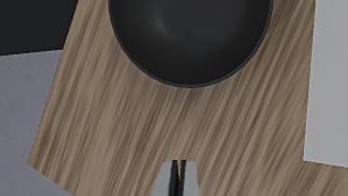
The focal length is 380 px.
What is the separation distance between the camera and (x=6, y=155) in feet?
5.290

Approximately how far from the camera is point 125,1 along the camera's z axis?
351 millimetres

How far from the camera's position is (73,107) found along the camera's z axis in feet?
1.443

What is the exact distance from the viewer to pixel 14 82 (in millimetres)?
1523

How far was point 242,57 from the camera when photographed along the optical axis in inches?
12.23

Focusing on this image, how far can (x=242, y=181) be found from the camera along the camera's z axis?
1.213 feet
